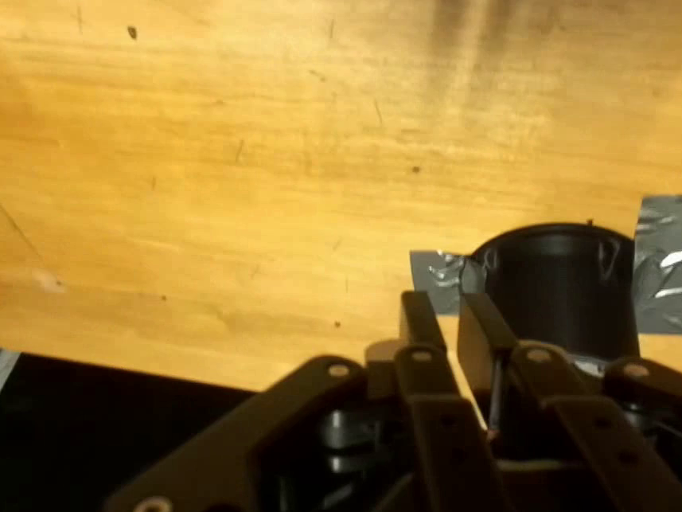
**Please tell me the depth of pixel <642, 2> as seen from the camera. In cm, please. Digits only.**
20.6

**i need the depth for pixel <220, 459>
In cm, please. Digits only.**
9.4

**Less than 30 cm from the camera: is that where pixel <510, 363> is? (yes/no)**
yes

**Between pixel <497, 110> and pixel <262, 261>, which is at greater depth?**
pixel <262, 261>

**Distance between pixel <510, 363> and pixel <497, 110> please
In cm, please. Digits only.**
15.8

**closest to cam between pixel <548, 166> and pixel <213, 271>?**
pixel <548, 166>

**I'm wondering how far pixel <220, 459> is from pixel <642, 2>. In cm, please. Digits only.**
20.8

